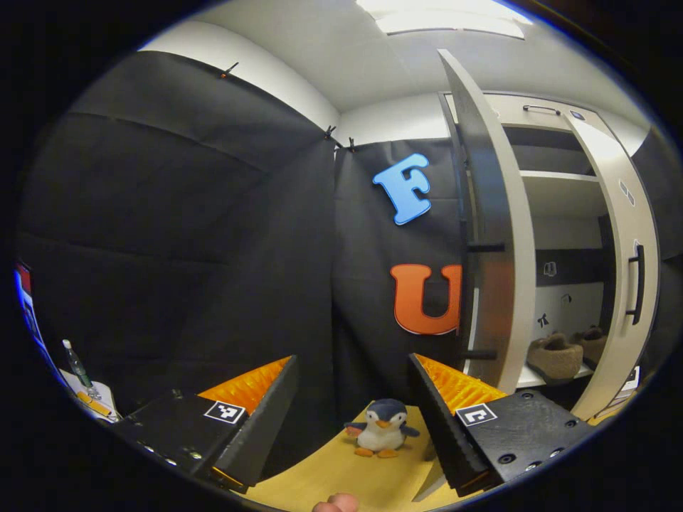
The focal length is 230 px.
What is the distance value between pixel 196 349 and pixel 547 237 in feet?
3.435

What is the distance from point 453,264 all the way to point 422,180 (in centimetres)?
45.9

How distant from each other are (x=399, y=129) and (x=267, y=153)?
4.755ft

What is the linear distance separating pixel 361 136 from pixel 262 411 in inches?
84.63

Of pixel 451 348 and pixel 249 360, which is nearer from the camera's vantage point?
pixel 249 360

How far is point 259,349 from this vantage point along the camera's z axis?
62.4cm

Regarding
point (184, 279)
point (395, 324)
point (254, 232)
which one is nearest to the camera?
point (184, 279)

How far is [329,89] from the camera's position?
1543mm

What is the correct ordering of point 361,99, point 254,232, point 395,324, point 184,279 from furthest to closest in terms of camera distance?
point 361,99
point 395,324
point 254,232
point 184,279

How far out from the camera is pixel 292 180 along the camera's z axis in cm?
79.2

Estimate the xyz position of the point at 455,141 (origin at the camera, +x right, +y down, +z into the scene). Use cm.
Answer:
(22.9, -27.3, 37.1)

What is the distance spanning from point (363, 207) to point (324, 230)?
21.0 cm

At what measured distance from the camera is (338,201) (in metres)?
1.022

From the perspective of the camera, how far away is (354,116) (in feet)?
6.019

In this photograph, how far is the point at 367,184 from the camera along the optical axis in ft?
3.375

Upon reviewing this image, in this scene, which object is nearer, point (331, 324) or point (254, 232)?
point (254, 232)

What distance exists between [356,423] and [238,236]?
679mm

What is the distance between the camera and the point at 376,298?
2.903 feet

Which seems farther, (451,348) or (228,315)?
(451,348)

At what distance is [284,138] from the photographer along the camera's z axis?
0.732m

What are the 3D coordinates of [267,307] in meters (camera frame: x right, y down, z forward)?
(-0.235, 0.181, 0.670)

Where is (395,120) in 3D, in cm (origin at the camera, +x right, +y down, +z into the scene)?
(44.4, -135.6, 162.5)

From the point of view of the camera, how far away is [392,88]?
150.5 cm
